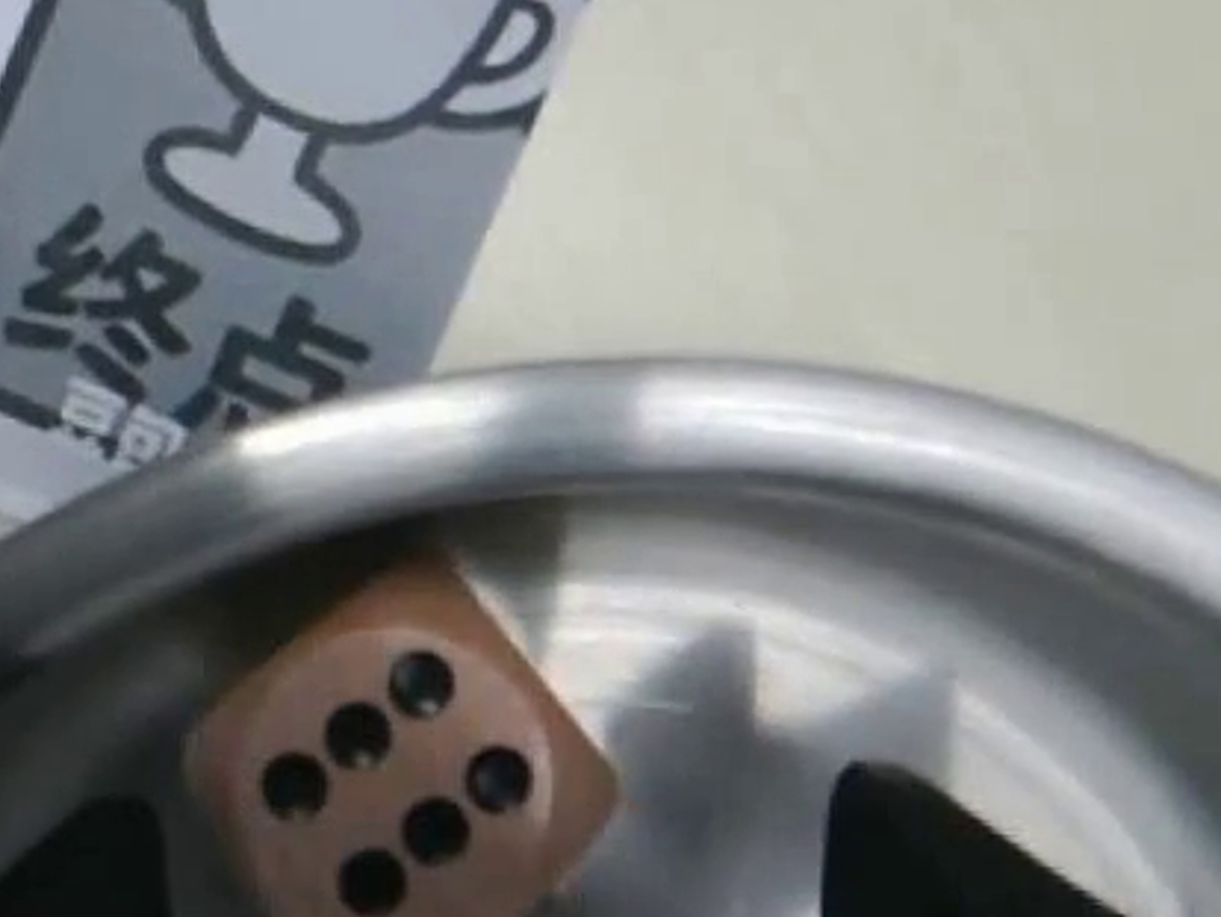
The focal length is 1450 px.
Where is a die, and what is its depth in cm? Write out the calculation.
Location: (396, 782)
Edge pixels: (257, 897), (540, 675)
Apparent size = sqrt((540 - 257)^2 + (897 - 675)^2) = 360 px
Real size ≈ 2.9 cm
Depth = focal length * real size / apparent size = 1450 * 2.9 / 360 = 11.7 cm
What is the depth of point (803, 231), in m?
0.146
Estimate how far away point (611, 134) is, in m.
0.145
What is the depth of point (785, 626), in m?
0.145
